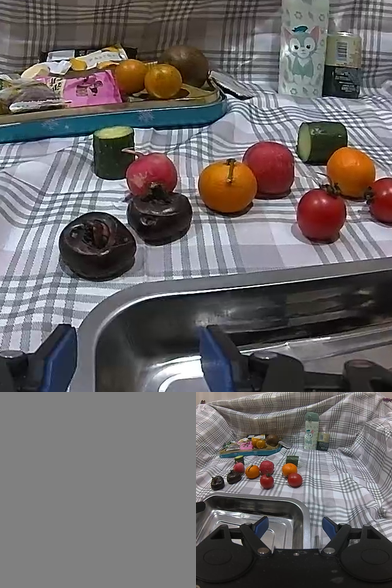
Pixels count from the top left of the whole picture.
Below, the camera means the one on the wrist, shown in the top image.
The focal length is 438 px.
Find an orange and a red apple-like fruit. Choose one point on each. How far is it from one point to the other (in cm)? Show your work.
Orange: pixel (226, 185), depth: about 29.5 cm
Red apple-like fruit: pixel (268, 168), depth: about 31.2 cm
Gap in the image plane: about 3.9 cm
Depth gap = 31.2 - 29.5 = 1.7 cm
Distance = sqrt(gap in the image plane^2 + depth gap^2) = sqrt(3.9^2 + 1.7^2) = 4.3 cm
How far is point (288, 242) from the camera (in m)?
0.279
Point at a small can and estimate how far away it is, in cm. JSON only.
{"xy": [342, 64], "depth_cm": 52.0}
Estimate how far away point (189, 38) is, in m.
0.594
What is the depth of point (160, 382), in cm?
21.5
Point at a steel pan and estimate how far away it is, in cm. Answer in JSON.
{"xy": [361, 273], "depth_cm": 22.7}
